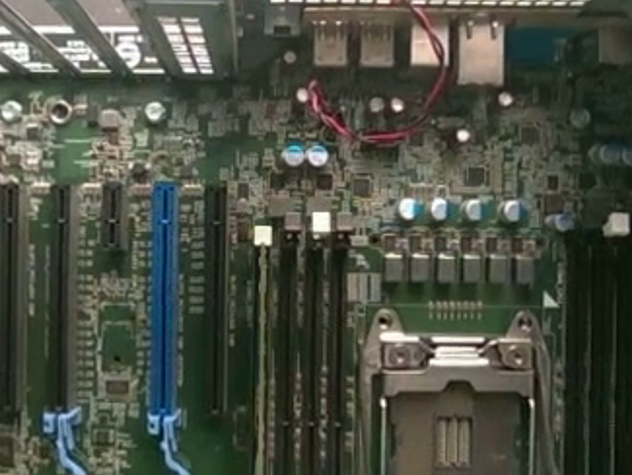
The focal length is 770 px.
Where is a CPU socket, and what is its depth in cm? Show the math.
Pixel: (456, 427)
Opposite edges: (376, 438), (549, 441)
Apparent size = sqrt((549 - 376)^2 + (441 - 438)^2) = 173 px
Physical size ≈ 7.0 cm
Distance from the camera = focal length * physical size / apparent size = 770 * 7.0 / 173 = 31.2 cm
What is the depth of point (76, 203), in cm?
30.9
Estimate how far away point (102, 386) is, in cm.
31.1
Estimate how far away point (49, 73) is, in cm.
30.7
